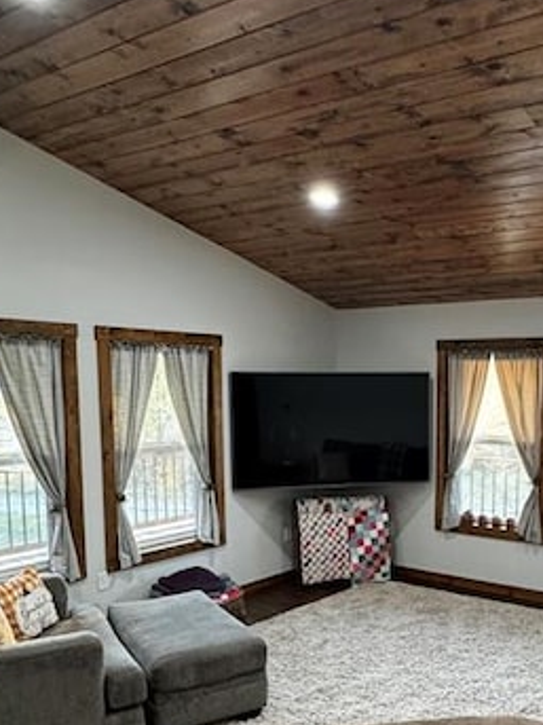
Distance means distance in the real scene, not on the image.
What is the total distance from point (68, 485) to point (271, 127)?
265 centimetres

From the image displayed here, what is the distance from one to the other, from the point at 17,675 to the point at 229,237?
3542 mm

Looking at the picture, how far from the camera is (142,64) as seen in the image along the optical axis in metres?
3.78

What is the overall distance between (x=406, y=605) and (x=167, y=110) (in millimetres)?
3921

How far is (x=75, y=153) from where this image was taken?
5.04 metres

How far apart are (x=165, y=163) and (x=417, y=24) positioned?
7.23 feet

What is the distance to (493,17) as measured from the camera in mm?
2845

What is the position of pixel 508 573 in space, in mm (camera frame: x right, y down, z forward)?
(2025, 1805, 5874)

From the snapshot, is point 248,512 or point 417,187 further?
point 248,512

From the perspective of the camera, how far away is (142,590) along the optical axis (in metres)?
5.49

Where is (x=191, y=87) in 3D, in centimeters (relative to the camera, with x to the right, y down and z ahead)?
(-33, -127, 389)

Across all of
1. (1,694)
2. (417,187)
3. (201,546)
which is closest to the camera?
(1,694)

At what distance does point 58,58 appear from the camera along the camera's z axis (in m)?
3.96

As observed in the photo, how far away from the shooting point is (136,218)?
5.58m

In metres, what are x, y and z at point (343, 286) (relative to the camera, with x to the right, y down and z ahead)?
(0.67, -0.61, 6.44)

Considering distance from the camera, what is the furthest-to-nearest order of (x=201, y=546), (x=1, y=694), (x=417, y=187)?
(x=201, y=546), (x=417, y=187), (x=1, y=694)

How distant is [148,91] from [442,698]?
356 centimetres

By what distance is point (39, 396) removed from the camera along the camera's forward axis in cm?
509

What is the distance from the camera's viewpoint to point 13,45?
13.0 ft

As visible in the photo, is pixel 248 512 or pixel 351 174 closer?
pixel 351 174

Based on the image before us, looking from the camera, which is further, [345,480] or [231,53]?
[345,480]

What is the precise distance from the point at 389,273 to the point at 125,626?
326 centimetres

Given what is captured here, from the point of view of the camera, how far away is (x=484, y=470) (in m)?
6.18
